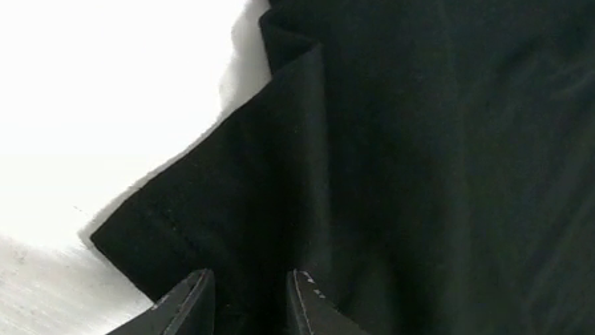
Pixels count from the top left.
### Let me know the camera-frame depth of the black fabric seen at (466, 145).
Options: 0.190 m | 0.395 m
0.190 m

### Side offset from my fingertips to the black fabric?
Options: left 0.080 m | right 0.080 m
right 0.080 m

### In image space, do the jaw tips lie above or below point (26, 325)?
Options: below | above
above

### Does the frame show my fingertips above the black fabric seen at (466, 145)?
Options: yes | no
no

